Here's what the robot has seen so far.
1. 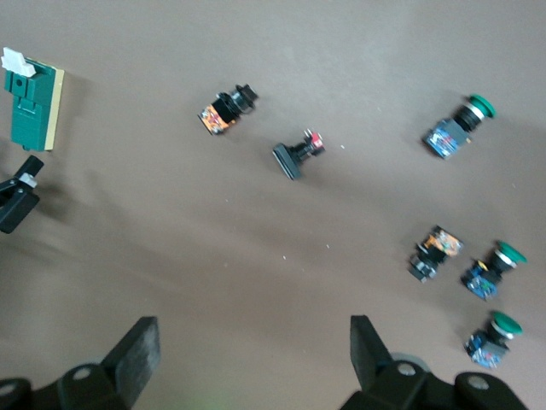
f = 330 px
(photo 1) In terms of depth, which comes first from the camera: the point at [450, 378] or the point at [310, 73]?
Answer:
The nearer one is the point at [310, 73].
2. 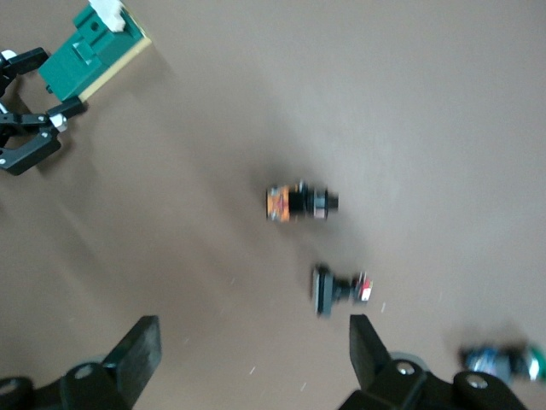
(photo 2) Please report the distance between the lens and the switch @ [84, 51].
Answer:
The switch @ [84, 51] sits about 13.8 inches away.
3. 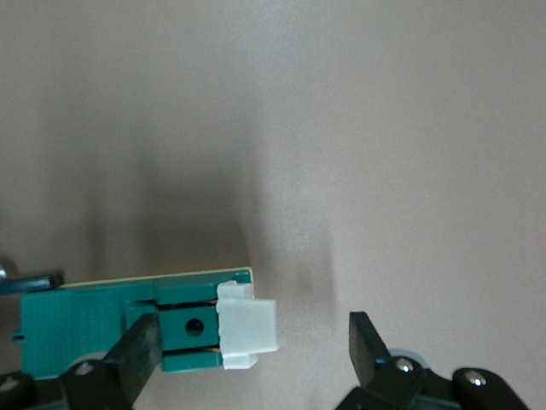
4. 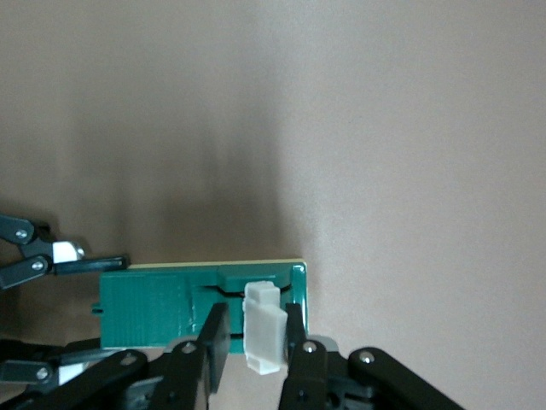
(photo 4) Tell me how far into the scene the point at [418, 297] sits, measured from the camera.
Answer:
8.7 inches from the camera.
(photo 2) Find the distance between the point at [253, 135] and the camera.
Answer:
Estimated at 14.7 inches.
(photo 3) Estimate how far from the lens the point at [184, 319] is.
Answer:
About 6.2 inches from the camera.
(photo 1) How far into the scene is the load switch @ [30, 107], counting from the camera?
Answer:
Roughly 17.8 inches.
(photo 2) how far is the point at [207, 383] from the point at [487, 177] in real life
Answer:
About 16.5 inches.
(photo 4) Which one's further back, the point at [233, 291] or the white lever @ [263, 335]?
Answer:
The point at [233, 291] sits farther back.
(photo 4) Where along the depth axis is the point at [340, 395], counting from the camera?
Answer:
I'd say 4.2 inches.
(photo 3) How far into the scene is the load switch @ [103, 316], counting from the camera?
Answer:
6.7 inches.
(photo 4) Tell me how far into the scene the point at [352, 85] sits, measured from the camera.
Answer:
It's roughly 8.7 inches from the lens.
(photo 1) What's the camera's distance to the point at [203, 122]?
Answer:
Around 17.1 inches.
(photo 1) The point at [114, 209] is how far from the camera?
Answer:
The camera is 20.3 inches from the point at [114, 209].
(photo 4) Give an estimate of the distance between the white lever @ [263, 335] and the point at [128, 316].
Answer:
3.5 inches or so.
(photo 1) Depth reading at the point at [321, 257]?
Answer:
It's 19.4 inches away.
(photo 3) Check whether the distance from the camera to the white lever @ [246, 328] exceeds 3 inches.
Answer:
Yes.
